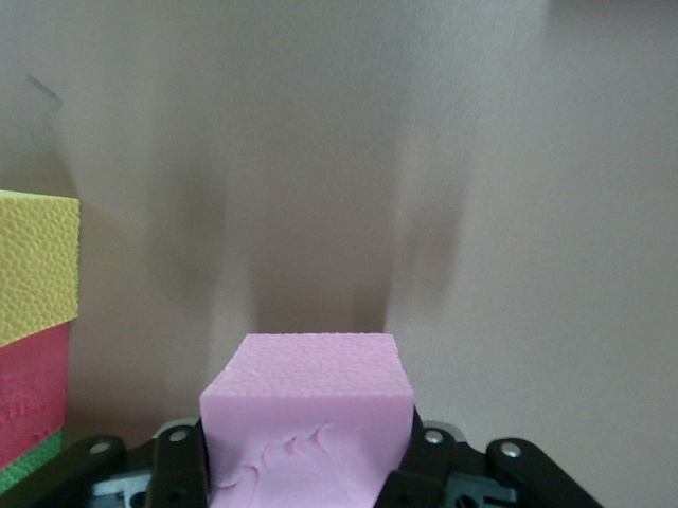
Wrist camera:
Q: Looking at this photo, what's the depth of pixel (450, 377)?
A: about 7.8 inches
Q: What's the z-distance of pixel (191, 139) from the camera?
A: about 7.5 inches
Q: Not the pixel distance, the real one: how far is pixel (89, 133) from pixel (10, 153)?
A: about 1.7 inches
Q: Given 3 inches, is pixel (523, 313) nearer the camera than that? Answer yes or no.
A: no
